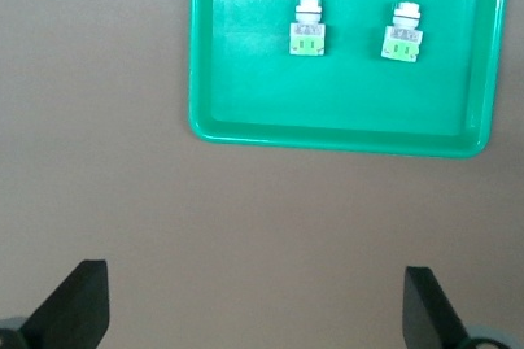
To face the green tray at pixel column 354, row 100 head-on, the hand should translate 8.6 centimetres to the right and 3.1 centimetres up.
